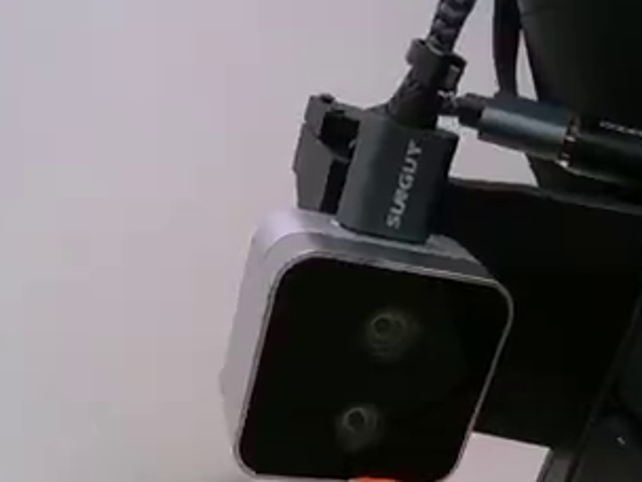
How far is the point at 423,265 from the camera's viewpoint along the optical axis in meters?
0.13

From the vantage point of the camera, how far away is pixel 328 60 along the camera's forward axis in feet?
2.88

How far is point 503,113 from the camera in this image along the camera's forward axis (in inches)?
7.12

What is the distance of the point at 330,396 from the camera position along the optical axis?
136 mm

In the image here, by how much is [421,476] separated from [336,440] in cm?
1.8

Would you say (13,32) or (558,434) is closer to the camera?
(558,434)

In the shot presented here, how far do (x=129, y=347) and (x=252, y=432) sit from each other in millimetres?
848

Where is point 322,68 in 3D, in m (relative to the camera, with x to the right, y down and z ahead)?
(0.003, -0.176, 0.881)

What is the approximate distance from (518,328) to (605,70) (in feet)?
0.28

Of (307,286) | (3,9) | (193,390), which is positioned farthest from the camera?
(193,390)

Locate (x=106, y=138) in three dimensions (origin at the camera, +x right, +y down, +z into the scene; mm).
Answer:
(-222, -104, 895)

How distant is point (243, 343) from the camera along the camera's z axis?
0.455ft

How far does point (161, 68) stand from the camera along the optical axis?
34.59 inches

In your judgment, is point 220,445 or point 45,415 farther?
point 220,445

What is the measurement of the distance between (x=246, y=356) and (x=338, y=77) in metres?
0.77

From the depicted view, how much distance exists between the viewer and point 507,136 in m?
0.18

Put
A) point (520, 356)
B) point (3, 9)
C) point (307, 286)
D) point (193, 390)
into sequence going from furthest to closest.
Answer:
point (193, 390), point (3, 9), point (520, 356), point (307, 286)

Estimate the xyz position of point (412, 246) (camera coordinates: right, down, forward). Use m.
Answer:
(0.016, 0.001, 0.140)

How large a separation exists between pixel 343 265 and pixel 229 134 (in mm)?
781

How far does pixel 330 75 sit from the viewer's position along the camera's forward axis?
88.3cm

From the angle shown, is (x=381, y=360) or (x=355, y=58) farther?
(x=355, y=58)

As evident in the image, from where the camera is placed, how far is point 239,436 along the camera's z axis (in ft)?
0.44

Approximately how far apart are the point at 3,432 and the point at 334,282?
0.76m
